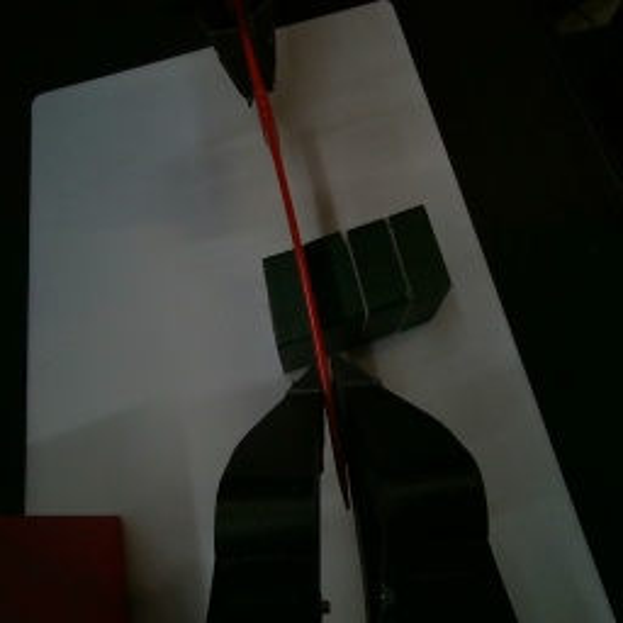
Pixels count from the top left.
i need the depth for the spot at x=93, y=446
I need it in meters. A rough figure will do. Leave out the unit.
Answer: 0.20
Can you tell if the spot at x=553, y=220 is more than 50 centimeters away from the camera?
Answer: No.
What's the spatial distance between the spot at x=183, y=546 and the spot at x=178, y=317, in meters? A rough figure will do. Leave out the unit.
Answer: 0.09
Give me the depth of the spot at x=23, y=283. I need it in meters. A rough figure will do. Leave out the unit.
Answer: 0.23
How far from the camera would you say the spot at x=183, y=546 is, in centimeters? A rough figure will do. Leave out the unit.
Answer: 18
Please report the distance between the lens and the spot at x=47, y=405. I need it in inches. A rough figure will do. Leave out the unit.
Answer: 8
